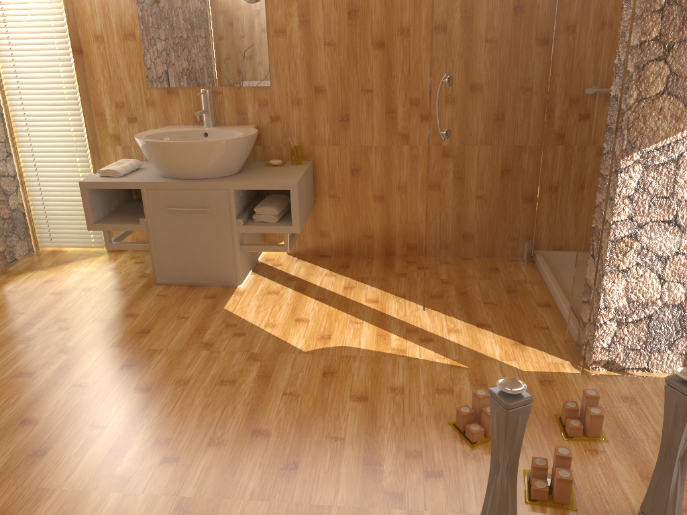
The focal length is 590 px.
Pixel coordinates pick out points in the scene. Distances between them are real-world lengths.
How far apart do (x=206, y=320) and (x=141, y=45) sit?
1.59m

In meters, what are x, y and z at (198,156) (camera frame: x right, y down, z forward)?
(-0.71, -0.50, 2.93)

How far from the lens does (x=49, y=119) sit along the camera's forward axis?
11.4ft

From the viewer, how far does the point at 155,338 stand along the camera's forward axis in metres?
2.66

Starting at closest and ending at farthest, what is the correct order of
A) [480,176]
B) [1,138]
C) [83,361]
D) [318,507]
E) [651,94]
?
[318,507] < [651,94] < [83,361] < [480,176] < [1,138]

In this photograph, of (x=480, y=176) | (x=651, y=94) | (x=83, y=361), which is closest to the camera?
(x=651, y=94)

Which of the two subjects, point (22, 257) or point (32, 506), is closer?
point (32, 506)

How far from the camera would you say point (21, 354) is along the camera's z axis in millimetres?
2550

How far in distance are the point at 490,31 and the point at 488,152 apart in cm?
55

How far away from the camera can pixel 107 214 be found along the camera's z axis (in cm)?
326

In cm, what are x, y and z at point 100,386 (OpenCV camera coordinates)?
(-94, 50, 230)

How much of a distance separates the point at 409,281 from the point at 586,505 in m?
1.64

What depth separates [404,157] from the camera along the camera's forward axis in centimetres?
332

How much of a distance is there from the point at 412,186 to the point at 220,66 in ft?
4.11

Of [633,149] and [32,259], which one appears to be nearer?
[633,149]

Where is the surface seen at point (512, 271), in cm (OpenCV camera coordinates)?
(93, 8, 327)

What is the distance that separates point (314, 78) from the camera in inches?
127

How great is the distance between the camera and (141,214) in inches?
129

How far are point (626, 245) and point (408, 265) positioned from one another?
4.73ft

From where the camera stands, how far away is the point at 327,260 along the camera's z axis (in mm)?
3497

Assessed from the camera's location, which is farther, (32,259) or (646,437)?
(32,259)

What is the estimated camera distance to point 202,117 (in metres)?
3.36

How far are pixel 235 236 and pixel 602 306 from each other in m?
1.77
